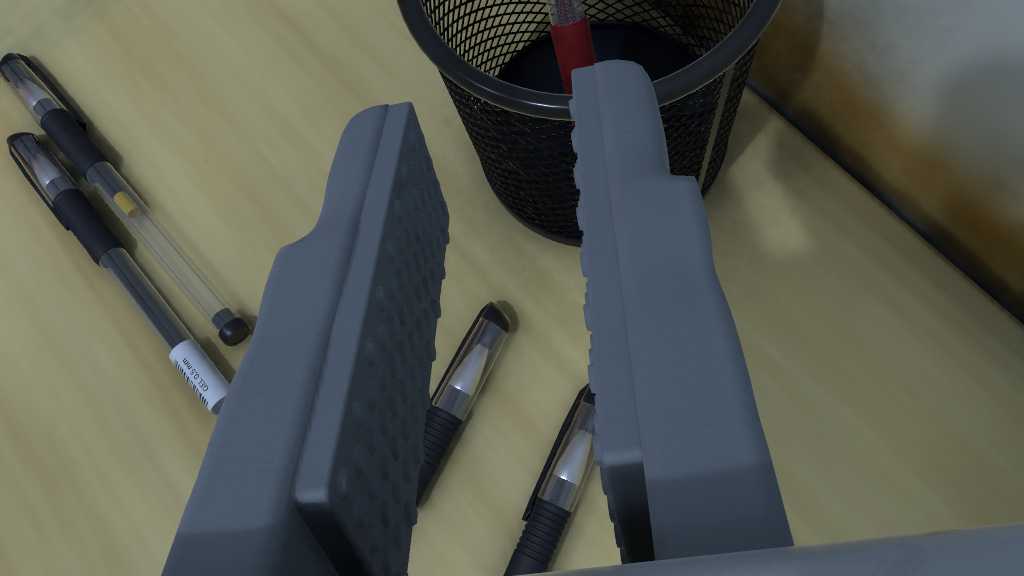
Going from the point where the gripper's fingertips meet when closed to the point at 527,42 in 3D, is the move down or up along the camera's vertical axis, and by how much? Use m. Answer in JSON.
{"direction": "up", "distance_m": 0.056}

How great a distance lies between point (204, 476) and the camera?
0.255 ft

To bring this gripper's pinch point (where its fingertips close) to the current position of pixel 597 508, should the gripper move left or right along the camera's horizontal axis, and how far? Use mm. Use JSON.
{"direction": "right", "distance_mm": 25}

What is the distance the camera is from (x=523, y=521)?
253mm

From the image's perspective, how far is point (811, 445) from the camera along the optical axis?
0.818ft

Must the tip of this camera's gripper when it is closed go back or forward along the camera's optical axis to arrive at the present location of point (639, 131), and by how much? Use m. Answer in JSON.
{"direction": "back", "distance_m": 0.037}

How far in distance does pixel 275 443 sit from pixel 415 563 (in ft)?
0.616

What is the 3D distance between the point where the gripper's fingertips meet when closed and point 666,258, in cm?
6.5

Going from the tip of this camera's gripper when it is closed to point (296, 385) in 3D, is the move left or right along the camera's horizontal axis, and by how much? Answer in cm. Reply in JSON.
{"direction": "left", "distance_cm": 2.0}

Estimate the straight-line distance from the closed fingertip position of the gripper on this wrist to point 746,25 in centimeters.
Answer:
7.1

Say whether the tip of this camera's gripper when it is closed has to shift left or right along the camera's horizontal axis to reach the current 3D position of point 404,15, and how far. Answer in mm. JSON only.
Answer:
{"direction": "left", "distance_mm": 24}

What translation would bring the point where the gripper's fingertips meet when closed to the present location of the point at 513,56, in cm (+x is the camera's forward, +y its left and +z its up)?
(15.3, -0.1, 4.8)

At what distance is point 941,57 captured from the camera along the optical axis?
0.708ft

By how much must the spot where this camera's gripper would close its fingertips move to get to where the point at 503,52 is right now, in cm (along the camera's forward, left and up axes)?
(16.1, 0.2, 5.2)

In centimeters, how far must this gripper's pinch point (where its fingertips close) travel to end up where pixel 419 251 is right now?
3.8

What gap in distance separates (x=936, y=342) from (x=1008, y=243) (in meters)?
0.034

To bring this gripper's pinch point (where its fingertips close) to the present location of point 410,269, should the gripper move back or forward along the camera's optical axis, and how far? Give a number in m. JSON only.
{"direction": "back", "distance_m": 0.034}

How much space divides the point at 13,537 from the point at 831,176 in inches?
11.11

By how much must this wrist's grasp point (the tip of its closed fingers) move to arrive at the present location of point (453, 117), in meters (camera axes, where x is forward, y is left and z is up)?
(0.156, 0.020, 0.028)

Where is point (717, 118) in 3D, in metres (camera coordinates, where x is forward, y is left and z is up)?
(0.218, -0.052, 0.043)
